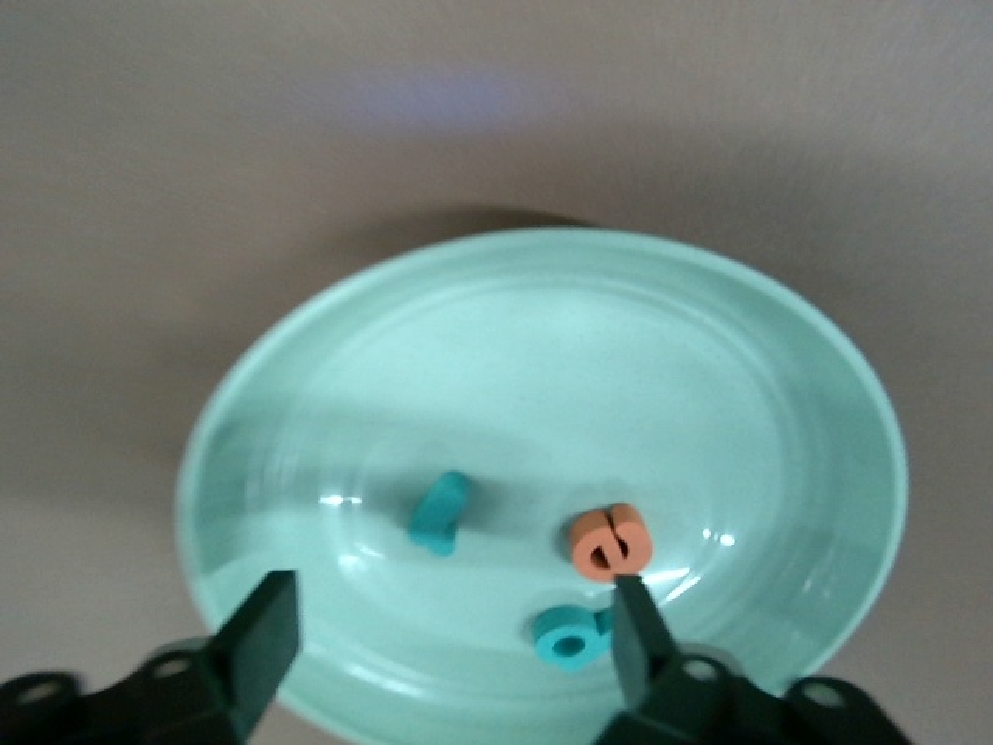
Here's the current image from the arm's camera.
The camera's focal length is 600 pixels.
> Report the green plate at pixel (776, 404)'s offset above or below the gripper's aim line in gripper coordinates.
up 5.1 centimetres
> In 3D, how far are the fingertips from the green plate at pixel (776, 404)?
10.2 centimetres
